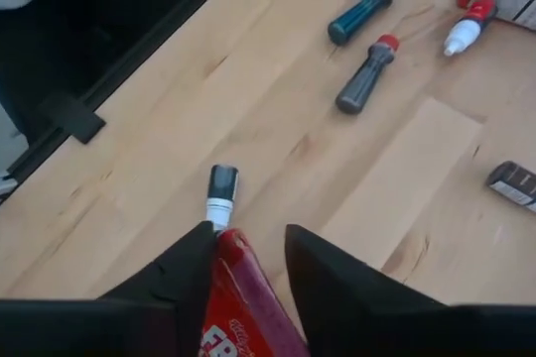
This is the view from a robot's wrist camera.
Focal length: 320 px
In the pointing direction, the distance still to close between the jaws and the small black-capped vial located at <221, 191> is 9.9 centimeters.
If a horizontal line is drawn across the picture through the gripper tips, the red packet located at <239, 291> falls below it.
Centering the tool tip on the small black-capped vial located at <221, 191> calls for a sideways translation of 1.3 centimeters to the left.
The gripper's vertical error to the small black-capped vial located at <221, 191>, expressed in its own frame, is 2.5 centimeters down.
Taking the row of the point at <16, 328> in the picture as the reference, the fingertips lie above it.
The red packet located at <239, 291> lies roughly 2.3 centimeters from the fingertips.
